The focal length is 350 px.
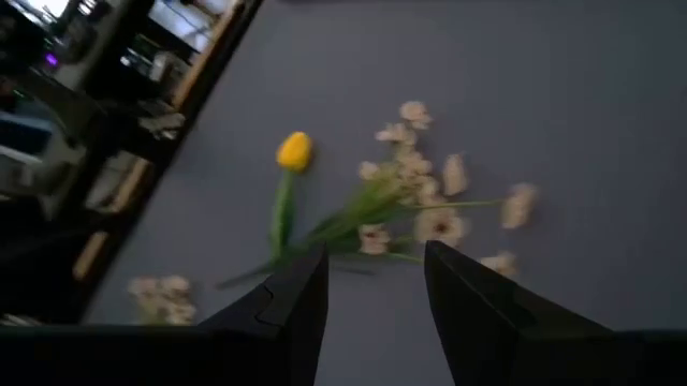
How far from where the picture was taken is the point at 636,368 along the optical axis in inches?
1.47

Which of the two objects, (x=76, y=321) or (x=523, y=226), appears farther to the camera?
(x=76, y=321)

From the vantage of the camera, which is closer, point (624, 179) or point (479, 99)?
point (624, 179)

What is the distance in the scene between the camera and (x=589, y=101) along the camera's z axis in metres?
0.241

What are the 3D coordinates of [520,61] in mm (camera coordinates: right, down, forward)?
(142, -110, 285)

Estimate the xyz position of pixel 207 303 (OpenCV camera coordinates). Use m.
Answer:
(-0.174, 0.135, 0.435)

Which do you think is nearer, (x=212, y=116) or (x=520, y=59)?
(x=520, y=59)

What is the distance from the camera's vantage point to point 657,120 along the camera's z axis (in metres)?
0.213

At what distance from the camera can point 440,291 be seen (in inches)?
3.51

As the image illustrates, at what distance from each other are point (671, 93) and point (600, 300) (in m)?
0.135

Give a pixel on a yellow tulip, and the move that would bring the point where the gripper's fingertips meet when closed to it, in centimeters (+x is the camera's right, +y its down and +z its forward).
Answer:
[294, 152], offset (-6.9, -6.6, 28.2)

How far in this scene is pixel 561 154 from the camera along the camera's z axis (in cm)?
24.0

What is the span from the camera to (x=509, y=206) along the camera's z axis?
23.5 cm

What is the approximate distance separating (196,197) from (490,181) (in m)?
0.448

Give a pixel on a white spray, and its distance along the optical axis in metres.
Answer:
[430,209], 0.274 metres

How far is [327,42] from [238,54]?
25.2 cm

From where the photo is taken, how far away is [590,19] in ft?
0.854

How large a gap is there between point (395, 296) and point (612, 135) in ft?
0.616

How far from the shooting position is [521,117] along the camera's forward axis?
26.8cm
